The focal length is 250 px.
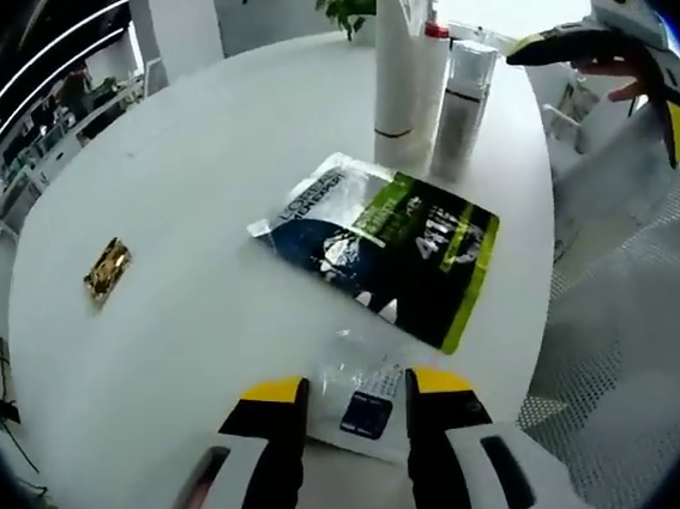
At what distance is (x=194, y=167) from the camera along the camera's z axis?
245 millimetres

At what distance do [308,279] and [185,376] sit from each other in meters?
0.102

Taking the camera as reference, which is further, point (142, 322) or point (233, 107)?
point (233, 107)

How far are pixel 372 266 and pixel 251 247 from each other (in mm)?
86

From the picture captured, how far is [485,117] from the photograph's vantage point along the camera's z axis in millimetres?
294

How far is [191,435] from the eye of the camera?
0.329 feet

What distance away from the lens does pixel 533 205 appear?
18.8cm

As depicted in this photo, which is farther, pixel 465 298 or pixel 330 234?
pixel 330 234

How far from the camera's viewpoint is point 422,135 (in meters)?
0.204

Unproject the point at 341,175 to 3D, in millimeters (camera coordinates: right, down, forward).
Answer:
(1, -67, 209)

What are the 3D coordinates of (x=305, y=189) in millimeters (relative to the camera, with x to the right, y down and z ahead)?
(-29, -53, 202)

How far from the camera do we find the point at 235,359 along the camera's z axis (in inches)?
5.06

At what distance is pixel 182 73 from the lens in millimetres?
1713

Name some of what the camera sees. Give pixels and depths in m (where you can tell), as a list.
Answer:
- dark green pouch (392, 238): 0.167 m
- small clear sachet (362, 410)
- red pump bottle (437, 26)
- tall white tube (396, 65): 0.140 m
- grey mesh chair (638, 316)
- gold wrapper (107, 266)

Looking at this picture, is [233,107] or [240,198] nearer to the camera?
[240,198]

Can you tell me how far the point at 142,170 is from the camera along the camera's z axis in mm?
263

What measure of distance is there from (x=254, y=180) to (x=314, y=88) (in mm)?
262

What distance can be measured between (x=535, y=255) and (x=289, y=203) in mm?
202
